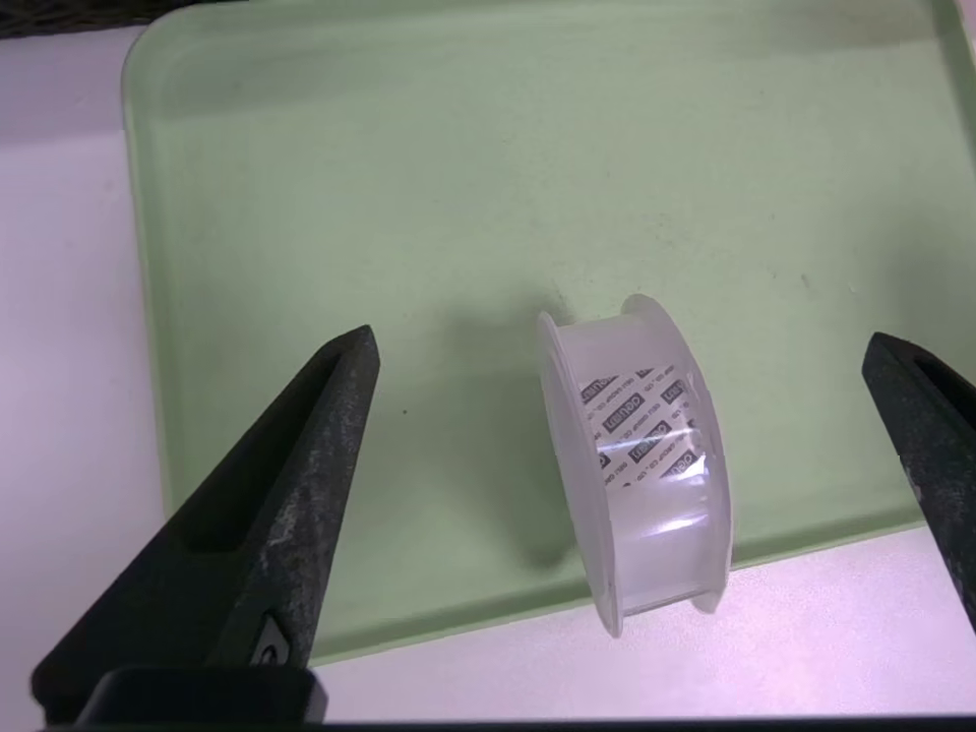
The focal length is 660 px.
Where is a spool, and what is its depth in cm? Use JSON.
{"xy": [626, 394], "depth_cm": 17.8}
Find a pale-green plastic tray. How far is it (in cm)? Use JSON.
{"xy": [432, 169], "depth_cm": 28.5}
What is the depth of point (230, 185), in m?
0.272
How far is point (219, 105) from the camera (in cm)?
27.7
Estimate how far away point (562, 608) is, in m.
0.257
